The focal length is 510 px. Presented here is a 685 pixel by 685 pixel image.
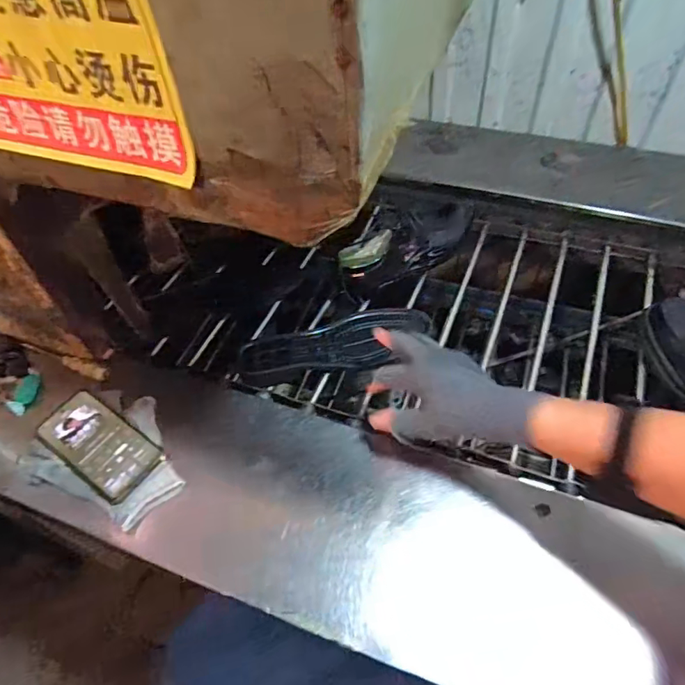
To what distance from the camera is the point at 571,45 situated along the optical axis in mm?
848

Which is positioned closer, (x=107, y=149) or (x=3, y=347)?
(x=107, y=149)

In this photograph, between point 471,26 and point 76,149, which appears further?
point 471,26

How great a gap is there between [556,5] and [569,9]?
2.0 cm

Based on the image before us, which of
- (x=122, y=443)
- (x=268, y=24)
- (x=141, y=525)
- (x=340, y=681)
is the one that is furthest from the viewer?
(x=122, y=443)

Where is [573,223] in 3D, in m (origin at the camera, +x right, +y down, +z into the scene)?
(0.382, -0.198, 0.848)

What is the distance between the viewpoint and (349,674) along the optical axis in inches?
18.18

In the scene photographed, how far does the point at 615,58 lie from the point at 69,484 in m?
1.011

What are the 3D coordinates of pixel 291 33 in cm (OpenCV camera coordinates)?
(-2.6, -15.9, 26.2)

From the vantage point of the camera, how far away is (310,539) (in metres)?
0.540

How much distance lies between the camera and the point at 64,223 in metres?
0.572

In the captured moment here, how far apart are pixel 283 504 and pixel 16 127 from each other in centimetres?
42.9

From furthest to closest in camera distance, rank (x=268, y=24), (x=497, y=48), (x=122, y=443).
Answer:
(x=497, y=48)
(x=122, y=443)
(x=268, y=24)

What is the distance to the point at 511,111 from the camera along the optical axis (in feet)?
3.144

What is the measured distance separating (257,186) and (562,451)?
0.331 m

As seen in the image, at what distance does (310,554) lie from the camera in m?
0.530

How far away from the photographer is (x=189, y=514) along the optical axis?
558 mm

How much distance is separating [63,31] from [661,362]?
0.704m

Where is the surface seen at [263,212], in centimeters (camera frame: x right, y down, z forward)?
(-5.4, -8.8, 34.8)

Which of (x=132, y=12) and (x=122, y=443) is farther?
(x=122, y=443)

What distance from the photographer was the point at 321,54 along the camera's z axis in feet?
0.860

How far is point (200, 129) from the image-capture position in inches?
12.65

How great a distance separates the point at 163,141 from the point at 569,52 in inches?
31.47
